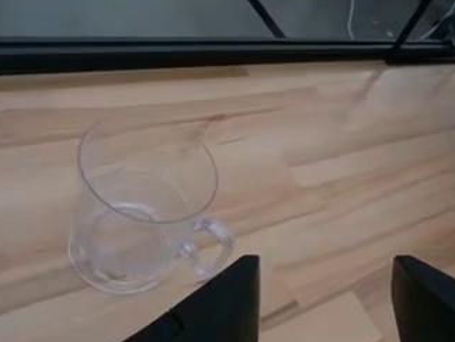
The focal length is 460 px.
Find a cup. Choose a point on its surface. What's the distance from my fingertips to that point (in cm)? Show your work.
Where the fingertips would meet: at (329, 279), depth ≈ 11.0 cm
Cup: at (148, 172), depth ≈ 33.7 cm
Forward = object depth − fingertip depth = 33.7 − 11.0 = 22.7 cm
Right of the fingertips ≈ -11.3 cm
Down from the fingertips ≈ -4.0 cm
Distance = √(forward² + right² + down²) = √(22.7² + (-11.3)² + (-4.0)²) = 25.7 cm
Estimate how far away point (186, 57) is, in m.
0.423
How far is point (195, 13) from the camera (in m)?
2.007
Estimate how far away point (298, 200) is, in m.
0.388
